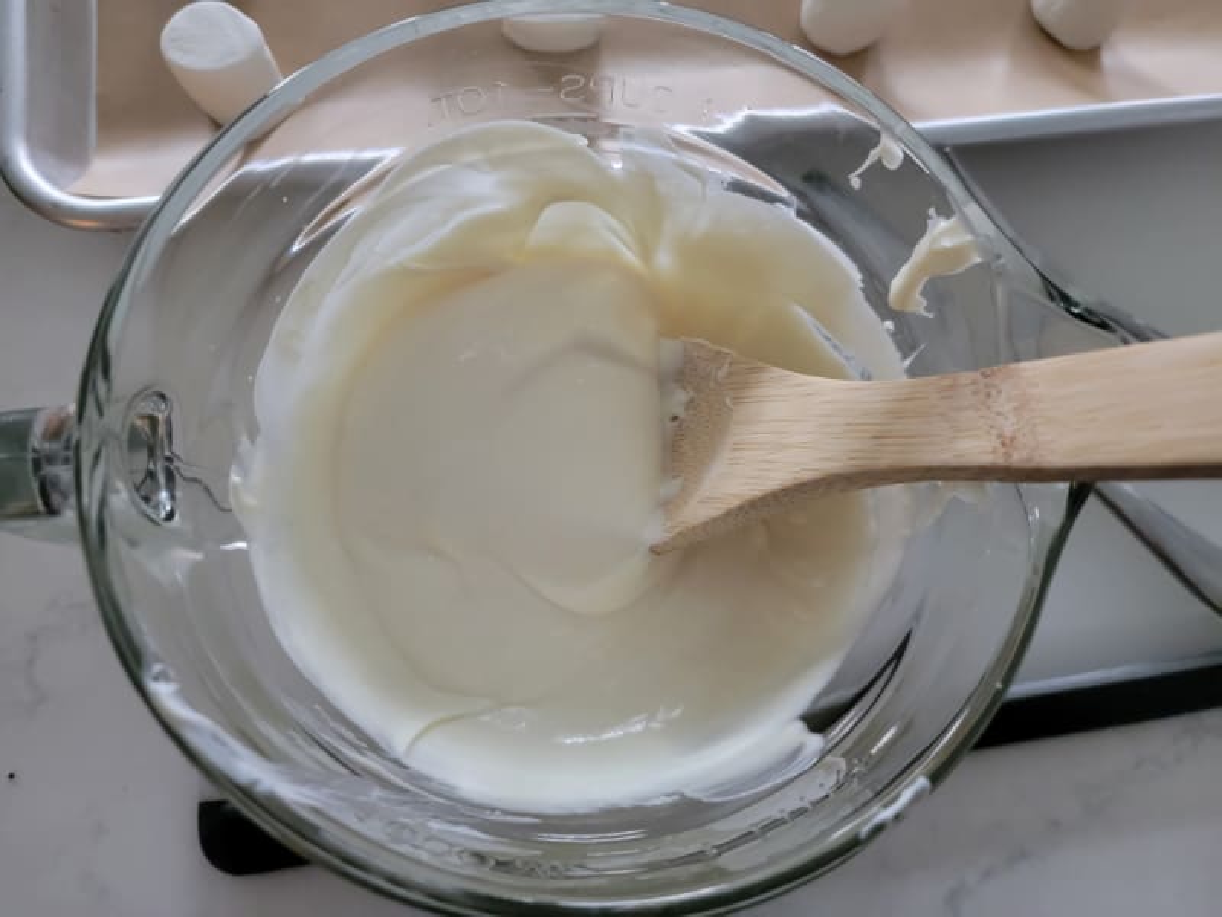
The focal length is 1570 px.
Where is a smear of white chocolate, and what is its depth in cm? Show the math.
Position in the image: (932, 262)
Edges: (894, 307), (964, 225)
Size in the image = √((964 - 894)² + (307 - 225)²) = 108 px
Physical size ≈ 2.5 cm
Distance from the camera = focal length · physical size / size in the image = 1570 · 2.5 / 108 = 36.3 cm
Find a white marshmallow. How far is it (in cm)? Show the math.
Position in the image: (553, 32)
Edges: (503, 32), (601, 31)
Size in the image = √((601 - 503)² + (32 - 31)²) = 98 px
Physical size ≈ 2.5 cm
Distance from the camera = focal length · physical size / size in the image = 1570 · 2.5 / 98 = 40.1 cm
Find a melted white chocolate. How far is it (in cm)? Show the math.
Position in the image: (546, 477)
Edges: (491, 129), (601, 801)
Size in the image = √((601 - 491)² + (801 - 129)²) = 681 px
Physical size ≈ 16.7 cm
Distance from the camera = focal length · physical size / size in the image = 1570 · 16.7 / 681 = 38.5 cm
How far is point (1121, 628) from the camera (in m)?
0.422
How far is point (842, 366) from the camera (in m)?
0.396
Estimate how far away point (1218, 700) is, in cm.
41.5
